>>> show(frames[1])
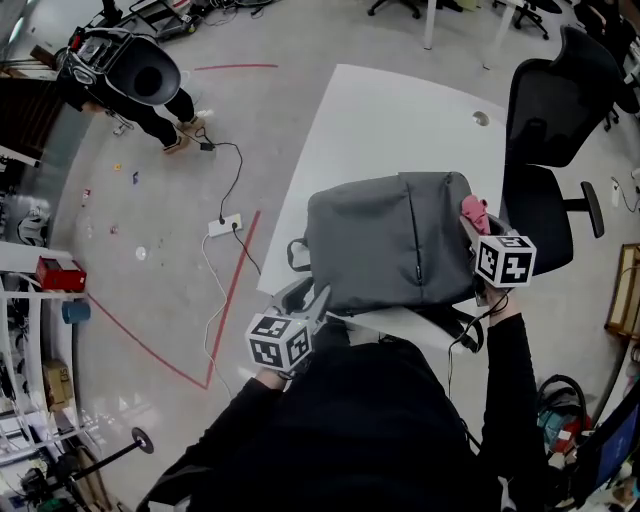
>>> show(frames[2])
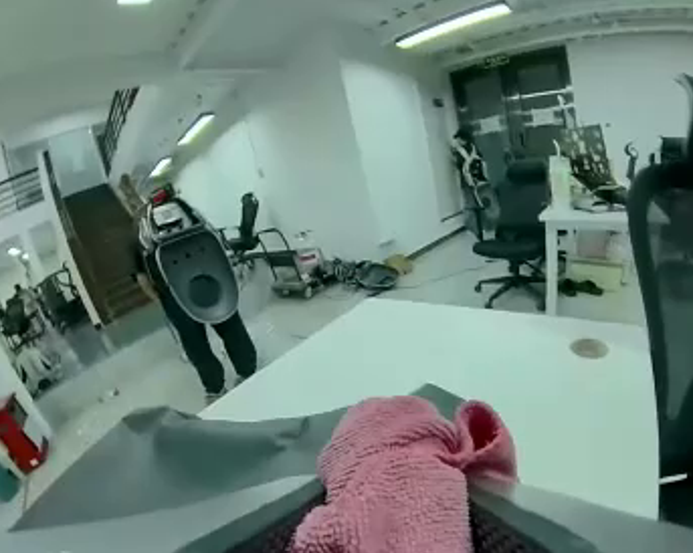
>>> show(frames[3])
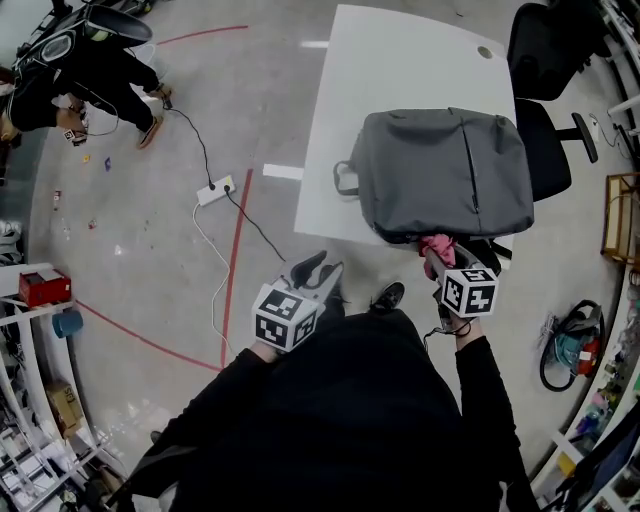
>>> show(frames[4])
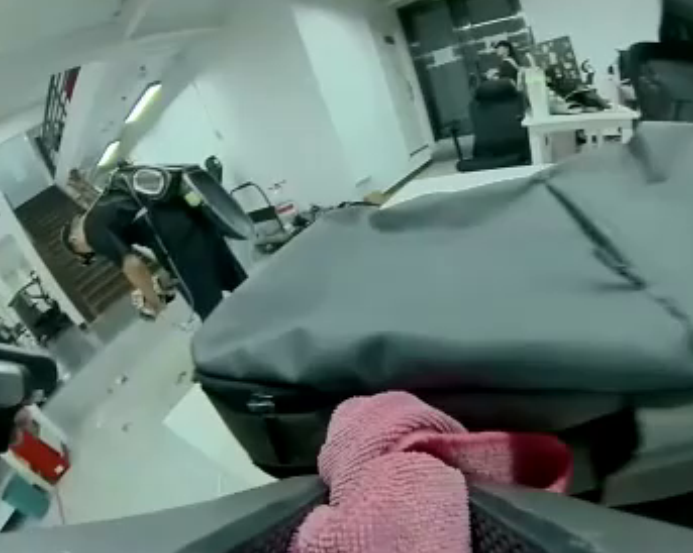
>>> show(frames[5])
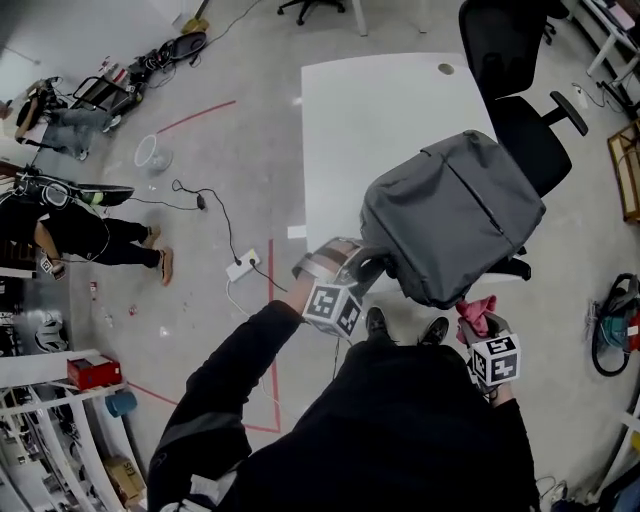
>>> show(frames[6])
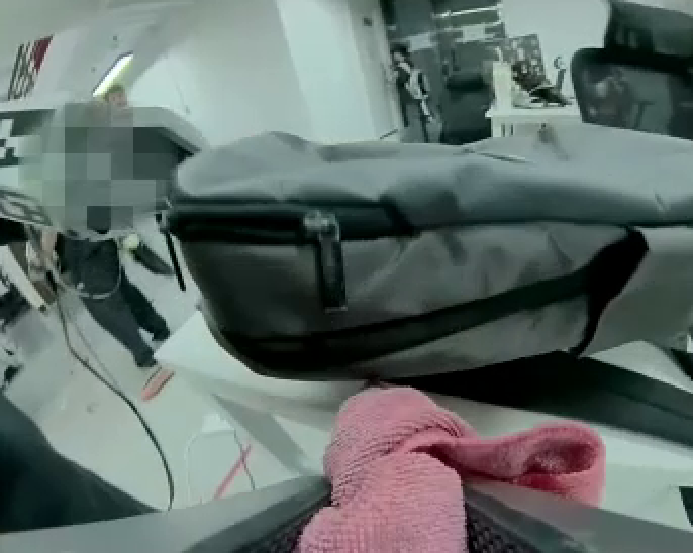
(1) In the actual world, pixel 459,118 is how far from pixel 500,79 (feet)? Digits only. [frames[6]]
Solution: 3.5
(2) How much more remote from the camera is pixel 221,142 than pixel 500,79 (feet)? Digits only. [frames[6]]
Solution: 8.1
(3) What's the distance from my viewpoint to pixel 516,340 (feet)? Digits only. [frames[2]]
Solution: 1.5
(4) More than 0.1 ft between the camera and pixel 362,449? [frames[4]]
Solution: yes
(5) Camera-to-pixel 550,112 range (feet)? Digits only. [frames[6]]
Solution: 4.6
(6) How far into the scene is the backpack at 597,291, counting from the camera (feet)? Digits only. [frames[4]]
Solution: 0.3
